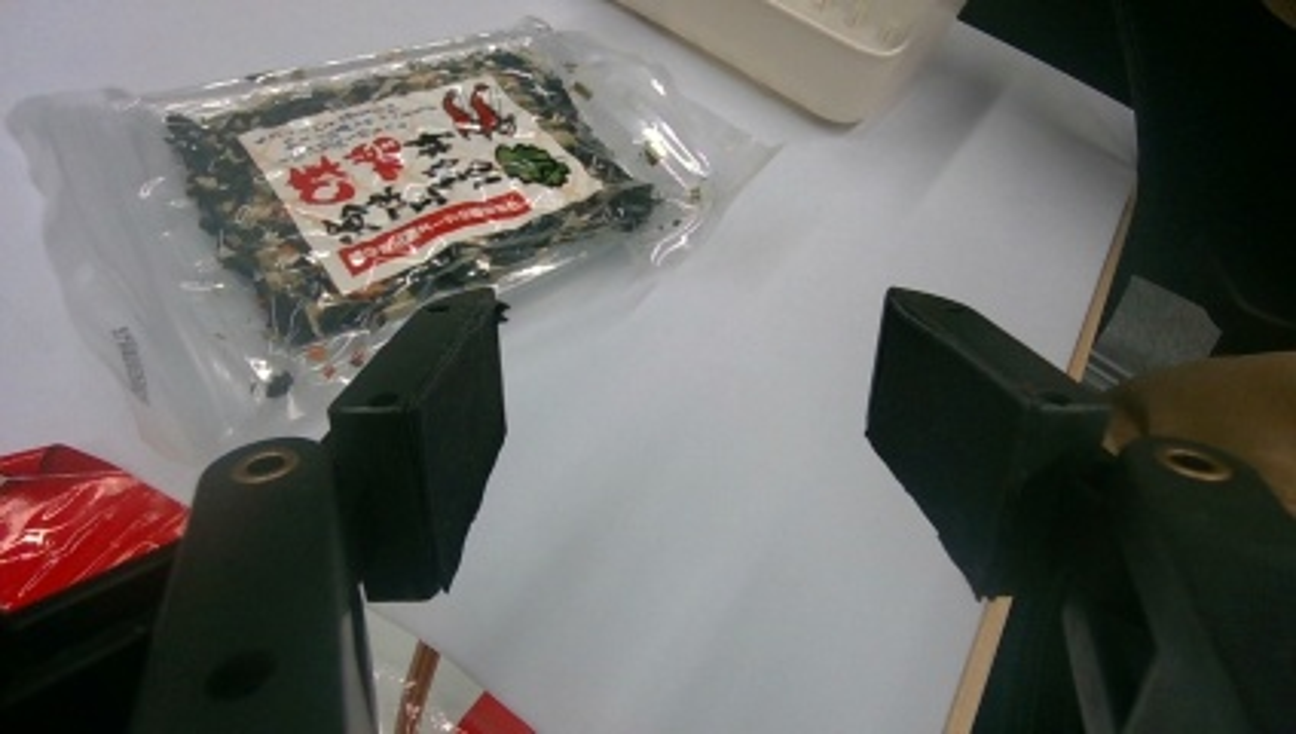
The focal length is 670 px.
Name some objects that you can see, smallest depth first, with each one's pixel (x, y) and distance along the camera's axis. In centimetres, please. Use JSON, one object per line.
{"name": "red plastic package", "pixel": [68, 515], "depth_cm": 18.7}
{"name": "clear plastic food packet", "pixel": [236, 252], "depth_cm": 24.1}

